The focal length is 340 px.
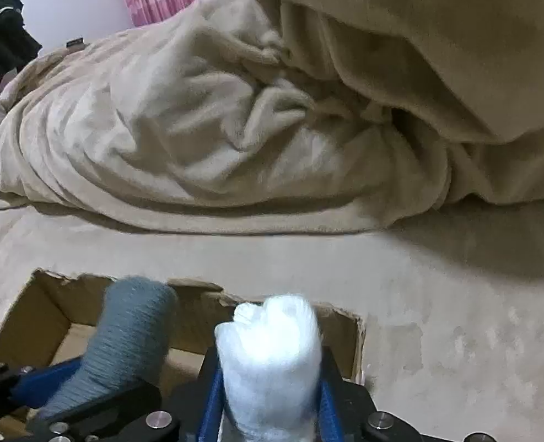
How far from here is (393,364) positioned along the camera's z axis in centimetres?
19.6

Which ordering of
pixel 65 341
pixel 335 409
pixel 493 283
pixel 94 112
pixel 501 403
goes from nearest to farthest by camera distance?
1. pixel 335 409
2. pixel 501 403
3. pixel 493 283
4. pixel 65 341
5. pixel 94 112

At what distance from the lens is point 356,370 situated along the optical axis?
0.139m

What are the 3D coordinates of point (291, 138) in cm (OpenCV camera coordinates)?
(1.7, -7.2, 28.8)

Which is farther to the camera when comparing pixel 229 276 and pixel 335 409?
pixel 229 276

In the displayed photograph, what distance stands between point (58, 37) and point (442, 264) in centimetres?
261.9

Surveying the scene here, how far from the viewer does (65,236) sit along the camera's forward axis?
404 mm

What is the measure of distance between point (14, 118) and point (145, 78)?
403 mm

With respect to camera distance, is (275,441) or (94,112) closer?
(275,441)

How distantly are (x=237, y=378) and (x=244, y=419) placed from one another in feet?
0.053

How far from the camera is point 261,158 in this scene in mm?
291

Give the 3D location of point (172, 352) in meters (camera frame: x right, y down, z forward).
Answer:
(-0.073, 0.095, 0.226)

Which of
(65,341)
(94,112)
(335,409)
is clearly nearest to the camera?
(335,409)

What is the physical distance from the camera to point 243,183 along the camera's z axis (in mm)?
305

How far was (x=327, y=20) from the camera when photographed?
0.224 meters

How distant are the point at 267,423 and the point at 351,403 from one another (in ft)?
0.097

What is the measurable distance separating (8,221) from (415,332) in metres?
0.680

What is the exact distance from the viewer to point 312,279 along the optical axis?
0.267 meters

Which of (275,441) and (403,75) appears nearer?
(275,441)

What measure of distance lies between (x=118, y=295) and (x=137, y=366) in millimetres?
34

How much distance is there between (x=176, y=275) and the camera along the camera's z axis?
30.2 cm

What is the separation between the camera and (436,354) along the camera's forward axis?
0.193 metres

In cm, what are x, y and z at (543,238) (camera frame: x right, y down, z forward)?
(25.5, 0.6, 24.6)
